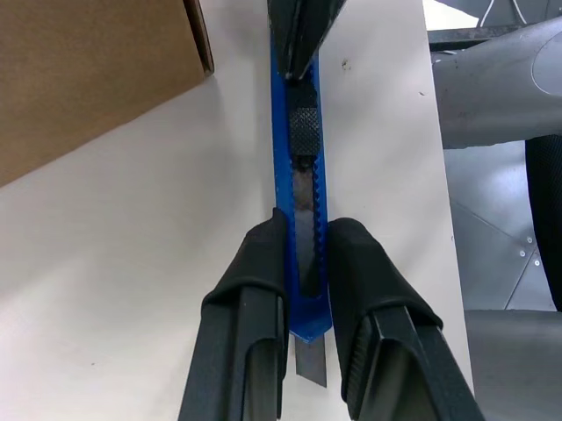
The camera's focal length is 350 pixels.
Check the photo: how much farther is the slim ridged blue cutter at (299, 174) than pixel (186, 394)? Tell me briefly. Just about 1.8 inches.
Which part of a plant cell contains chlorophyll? The chloroplast
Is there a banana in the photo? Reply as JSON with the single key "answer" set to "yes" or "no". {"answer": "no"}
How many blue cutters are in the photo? Just one
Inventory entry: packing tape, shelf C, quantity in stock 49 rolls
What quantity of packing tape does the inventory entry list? The entry lists 49 rolls of packing tape in stock.
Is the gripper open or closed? The gripper is closed, with its fingers pinching an object.
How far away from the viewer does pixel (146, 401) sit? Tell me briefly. Around 4.3 inches.
